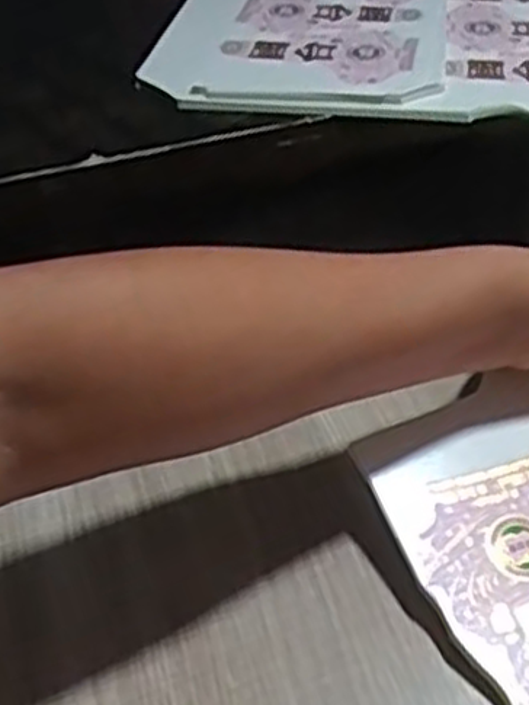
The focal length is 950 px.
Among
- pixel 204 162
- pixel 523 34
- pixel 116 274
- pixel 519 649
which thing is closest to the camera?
pixel 116 274

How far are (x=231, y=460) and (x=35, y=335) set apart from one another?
177mm

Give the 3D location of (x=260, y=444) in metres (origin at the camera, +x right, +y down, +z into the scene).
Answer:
(-0.001, 0.043, 0.458)

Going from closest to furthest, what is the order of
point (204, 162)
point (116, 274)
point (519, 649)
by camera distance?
point (116, 274)
point (519, 649)
point (204, 162)

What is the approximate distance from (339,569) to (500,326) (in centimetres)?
12.4

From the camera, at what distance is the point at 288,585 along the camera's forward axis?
1.341ft

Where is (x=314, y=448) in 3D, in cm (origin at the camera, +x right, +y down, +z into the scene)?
(2.4, 4.6, 46.1)

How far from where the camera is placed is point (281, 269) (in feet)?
1.147

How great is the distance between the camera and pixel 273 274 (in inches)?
13.60

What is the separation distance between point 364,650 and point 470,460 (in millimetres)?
92

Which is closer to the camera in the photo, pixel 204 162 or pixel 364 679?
pixel 364 679

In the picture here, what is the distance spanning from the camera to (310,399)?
0.362 metres

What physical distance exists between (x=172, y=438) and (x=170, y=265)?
0.060 meters

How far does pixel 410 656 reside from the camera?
379 mm

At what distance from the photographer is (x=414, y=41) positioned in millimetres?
698

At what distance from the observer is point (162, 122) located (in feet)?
2.105

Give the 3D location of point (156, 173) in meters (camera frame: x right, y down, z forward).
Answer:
(-0.072, -0.120, 0.636)

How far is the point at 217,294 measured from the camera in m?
0.328

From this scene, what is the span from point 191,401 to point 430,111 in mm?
383

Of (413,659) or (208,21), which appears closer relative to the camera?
(413,659)

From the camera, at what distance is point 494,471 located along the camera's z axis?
41.3cm

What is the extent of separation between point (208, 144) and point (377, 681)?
378 millimetres

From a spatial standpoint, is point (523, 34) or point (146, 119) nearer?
point (146, 119)
